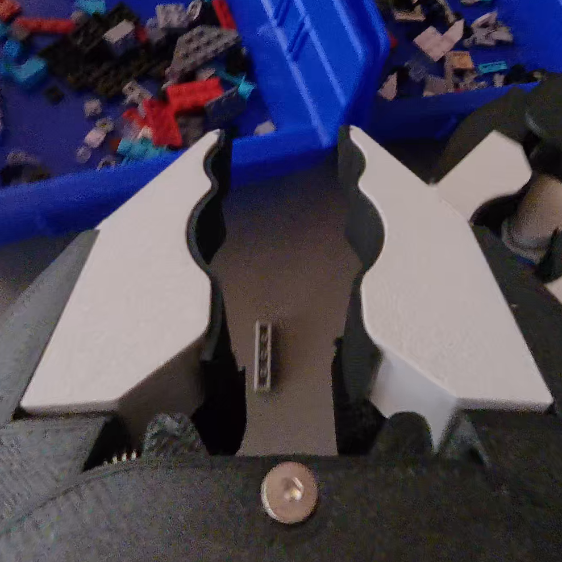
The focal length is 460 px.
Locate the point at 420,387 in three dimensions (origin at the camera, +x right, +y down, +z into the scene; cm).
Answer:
(2.0, 1.4, 7.0)

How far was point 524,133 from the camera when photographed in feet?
0.606

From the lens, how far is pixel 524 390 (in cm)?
6.9

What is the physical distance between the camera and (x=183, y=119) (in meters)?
0.257

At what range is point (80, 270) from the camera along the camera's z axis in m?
0.086

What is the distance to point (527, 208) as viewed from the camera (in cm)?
20.1

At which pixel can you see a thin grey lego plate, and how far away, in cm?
(262, 355), 24.7 cm

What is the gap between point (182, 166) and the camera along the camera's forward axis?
0.110 metres

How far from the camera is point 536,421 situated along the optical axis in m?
0.066

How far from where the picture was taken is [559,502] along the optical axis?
0.194 ft

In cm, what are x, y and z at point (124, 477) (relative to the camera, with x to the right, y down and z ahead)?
(-1.8, 2.1, 5.8)
